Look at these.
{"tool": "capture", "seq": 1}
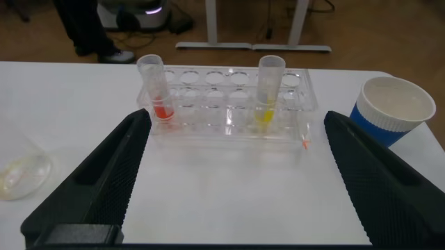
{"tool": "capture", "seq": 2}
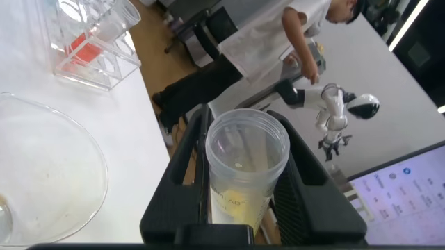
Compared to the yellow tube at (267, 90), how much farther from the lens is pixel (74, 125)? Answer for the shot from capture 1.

8.5 cm

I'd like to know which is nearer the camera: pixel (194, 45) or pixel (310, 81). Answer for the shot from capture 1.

Pixel (310, 81)

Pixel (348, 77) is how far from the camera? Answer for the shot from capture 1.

43.1 cm

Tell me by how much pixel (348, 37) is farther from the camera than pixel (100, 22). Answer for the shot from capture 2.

264.5 cm

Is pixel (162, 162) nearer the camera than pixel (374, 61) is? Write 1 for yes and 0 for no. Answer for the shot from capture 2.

1

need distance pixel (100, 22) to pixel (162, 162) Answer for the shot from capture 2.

21.9 cm

